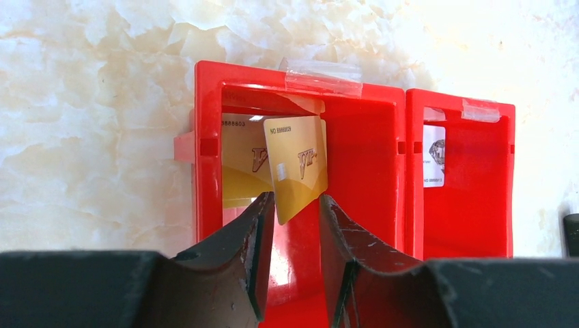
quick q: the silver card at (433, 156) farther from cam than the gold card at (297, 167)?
yep
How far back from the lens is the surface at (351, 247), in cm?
8.0
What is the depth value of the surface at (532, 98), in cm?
39.3
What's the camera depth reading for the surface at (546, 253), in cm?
42.3
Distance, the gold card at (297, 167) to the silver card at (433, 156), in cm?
14.2
